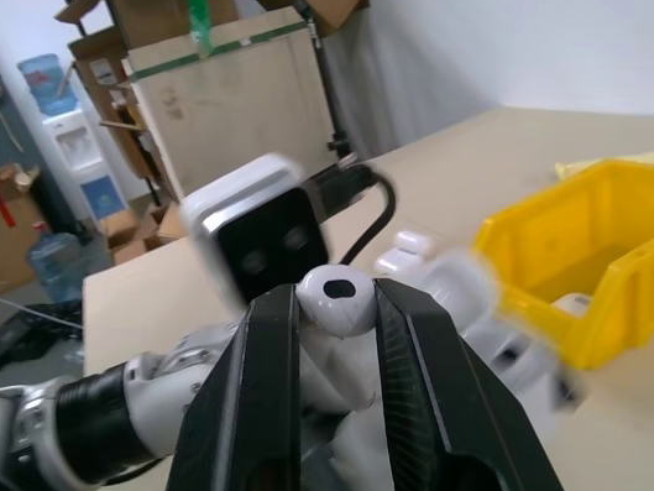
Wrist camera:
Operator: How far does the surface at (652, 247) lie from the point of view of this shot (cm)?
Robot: around 31.4 cm
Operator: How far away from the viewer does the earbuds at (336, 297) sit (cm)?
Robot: around 9.9 cm
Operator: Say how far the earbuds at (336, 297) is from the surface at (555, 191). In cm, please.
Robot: around 37.6 cm
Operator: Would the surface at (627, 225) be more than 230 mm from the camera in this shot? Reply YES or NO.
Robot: YES
